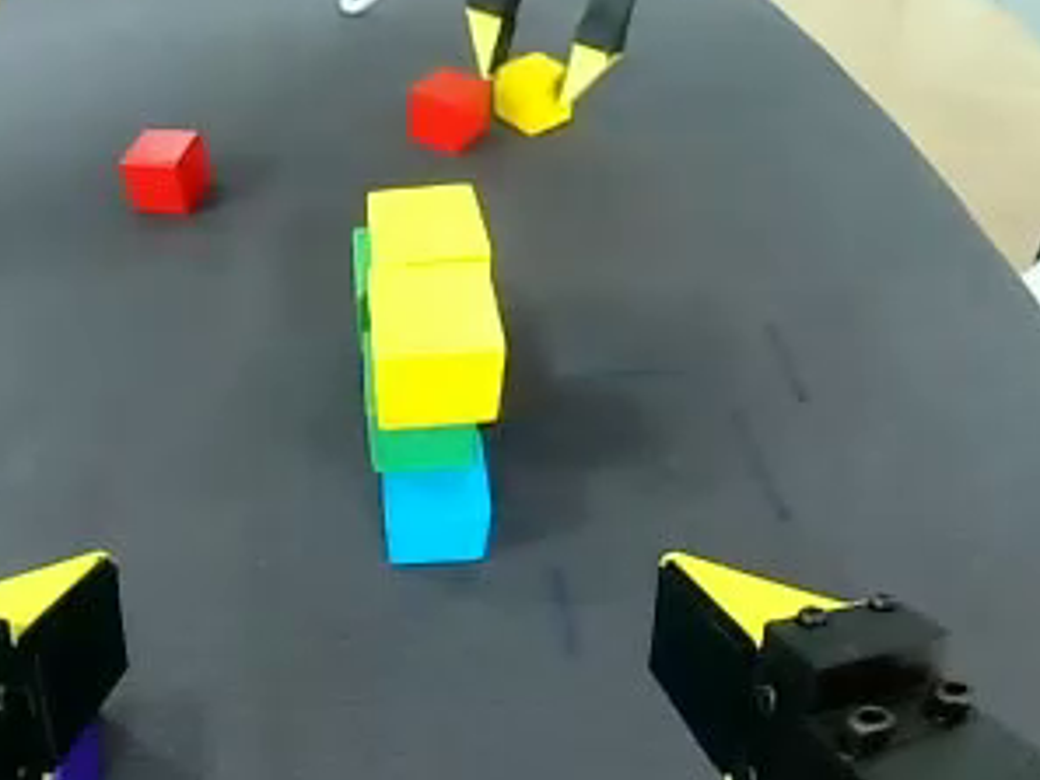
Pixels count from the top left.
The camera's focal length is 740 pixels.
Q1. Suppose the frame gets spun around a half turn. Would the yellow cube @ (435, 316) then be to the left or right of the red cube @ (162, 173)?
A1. left

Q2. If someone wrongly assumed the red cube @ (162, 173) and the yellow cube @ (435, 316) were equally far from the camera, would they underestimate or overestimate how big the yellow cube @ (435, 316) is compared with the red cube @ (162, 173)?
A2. overestimate

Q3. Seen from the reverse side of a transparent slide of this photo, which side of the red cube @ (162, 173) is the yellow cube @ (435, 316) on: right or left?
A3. left

